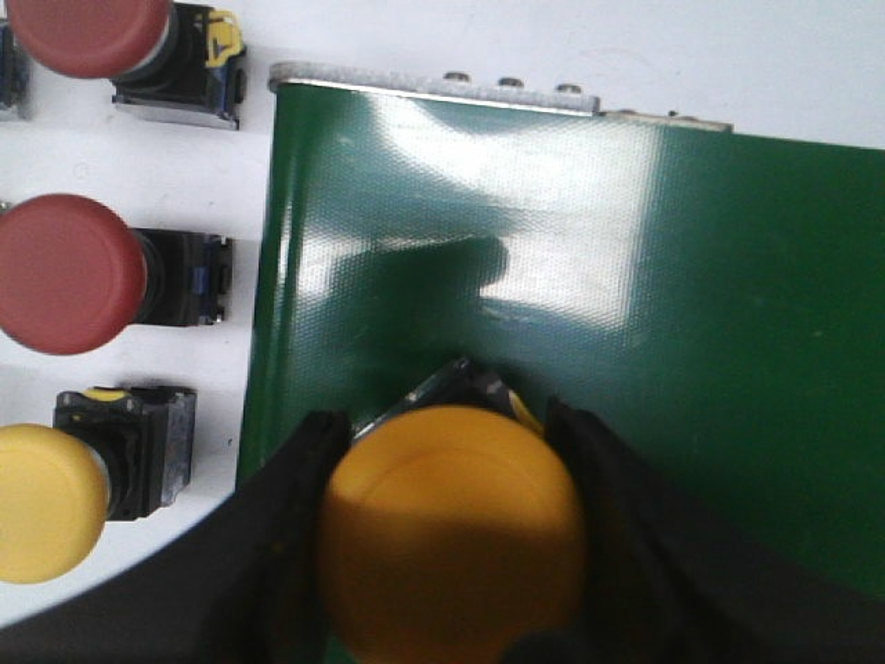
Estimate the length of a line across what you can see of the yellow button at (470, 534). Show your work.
Physical size ~ 3.8 cm
Edge pixels: (320, 534), (584, 534)
Apparent size = 584 - 320 = 264 px
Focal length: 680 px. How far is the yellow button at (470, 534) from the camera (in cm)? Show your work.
Depth = focal length * physical size / apparent size = 680 * 3.8 / 264 = 9.8 cm
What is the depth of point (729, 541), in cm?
7.9
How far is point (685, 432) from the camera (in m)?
0.165
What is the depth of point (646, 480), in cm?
9.5
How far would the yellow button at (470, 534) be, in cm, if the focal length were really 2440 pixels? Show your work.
Depth = focal length * physical size / apparent size = 2440 * 3.8 / 264 = 35.1 cm
